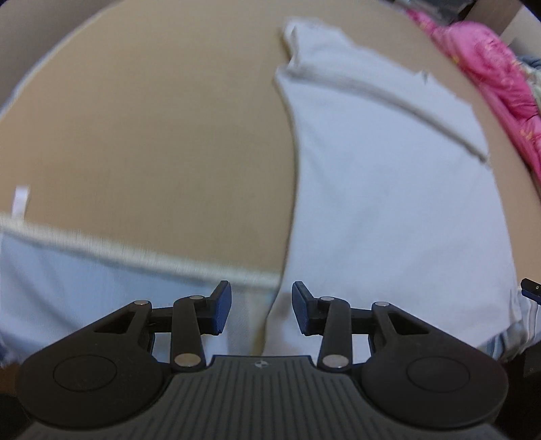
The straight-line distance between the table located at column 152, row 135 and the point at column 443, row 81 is 847 millimeters.
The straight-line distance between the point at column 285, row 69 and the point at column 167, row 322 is 359 millimeters.
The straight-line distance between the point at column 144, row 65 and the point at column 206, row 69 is 90 millimeters.
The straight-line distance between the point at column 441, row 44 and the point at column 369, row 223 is 1411 millimeters.
